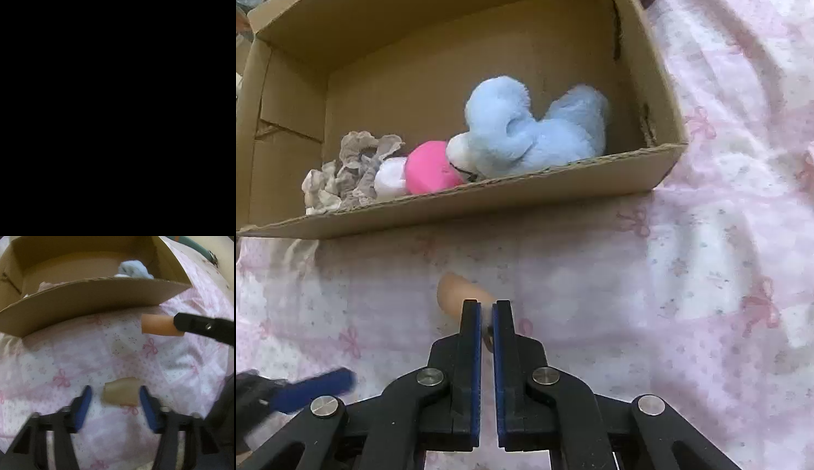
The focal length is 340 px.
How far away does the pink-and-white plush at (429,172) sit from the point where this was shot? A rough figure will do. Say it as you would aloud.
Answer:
nineteen centimetres
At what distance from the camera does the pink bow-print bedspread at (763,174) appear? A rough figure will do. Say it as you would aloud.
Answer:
seventeen centimetres
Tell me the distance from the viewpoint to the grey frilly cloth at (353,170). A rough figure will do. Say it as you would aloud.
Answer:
twenty-three centimetres
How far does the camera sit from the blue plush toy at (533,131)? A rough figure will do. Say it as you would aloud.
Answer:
fifteen centimetres
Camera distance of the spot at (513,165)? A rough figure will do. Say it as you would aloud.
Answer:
fifteen centimetres
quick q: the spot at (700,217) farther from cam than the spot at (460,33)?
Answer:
no
